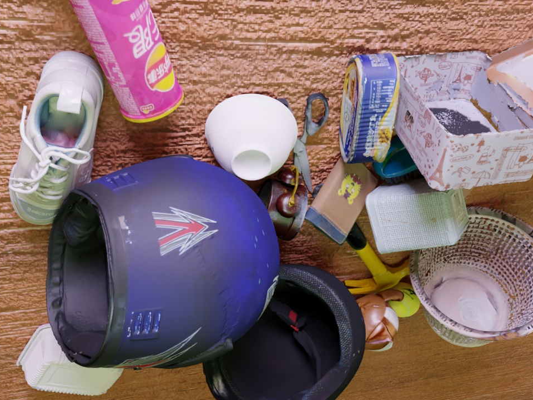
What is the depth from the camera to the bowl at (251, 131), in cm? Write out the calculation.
Edge pixels: (204, 133), (298, 133)
True span across the view ≈ 11.5 cm
Span in the image = 298 - 204 = 94 px
Focal length ≈ 510 px
Depth = focal length × true span / span in the image = 510 × 11.5 / 94 = 62.4 cm
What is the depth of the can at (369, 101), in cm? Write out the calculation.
Edge pixels: (375, 53), (363, 162)
True span across the view ≈ 13.6 cm
Span in the image = √((375 - 363)² + (162 - 53)²) = 110 px
Depth = focal length × true span / span in the image = 510 × 13.6 / 110 = 63.1 cm
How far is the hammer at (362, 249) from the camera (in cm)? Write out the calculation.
Edge pixels: (307, 218), (397, 284)
True span across the view ≈ 18.4 cm
Span in the image = √((397 - 307)² + (284 - 218)²) = 112 px
Depth = focal length × true span / span in the image = 510 × 18.4 / 112 = 83.8 cm
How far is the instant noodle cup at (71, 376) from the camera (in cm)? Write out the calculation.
Edge pixels: (26, 345), (104, 393)
True span across the view ≈ 16.1 cm
Span in the image = √((104 - 26)² + (393 - 345)²) = 92 px
Depth = focal length × true span / span in the image = 510 × 16.1 / 92 = 89.2 cm
